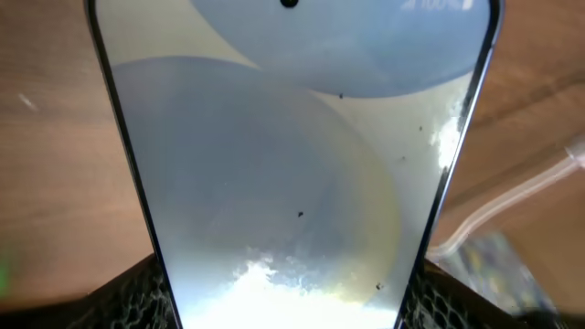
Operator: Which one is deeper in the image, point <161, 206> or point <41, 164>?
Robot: Point <41, 164>
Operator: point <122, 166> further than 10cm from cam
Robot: Yes
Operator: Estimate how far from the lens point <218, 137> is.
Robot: Approx. 6.8cm
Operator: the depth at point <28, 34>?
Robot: Approx. 11.7cm
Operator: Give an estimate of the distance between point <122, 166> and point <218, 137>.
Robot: Approx. 15.7cm
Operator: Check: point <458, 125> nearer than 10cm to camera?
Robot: Yes
